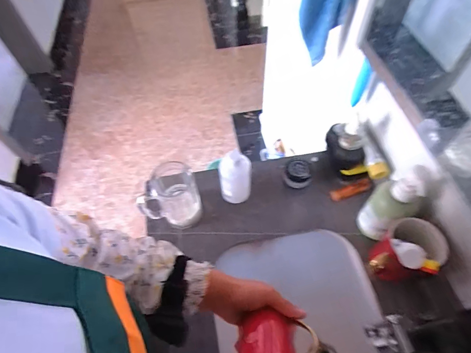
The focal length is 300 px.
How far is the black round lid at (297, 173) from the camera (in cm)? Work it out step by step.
Edges: (297, 158), (297, 189)
True size ~ 6.5 cm
Size in pixels = 189 - 158 = 31 px
Distance from the camera = focal length * true size / size in pixels = 300 * 6.5 / 31 = 62.9 cm
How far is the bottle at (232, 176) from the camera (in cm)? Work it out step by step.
Edges: (234, 149), (234, 203)
True size ~ 10.8 cm
Size in pixels = 203 - 149 = 54 px
Distance from the camera = focal length * true size / size in pixels = 300 * 10.8 / 54 = 60.0 cm
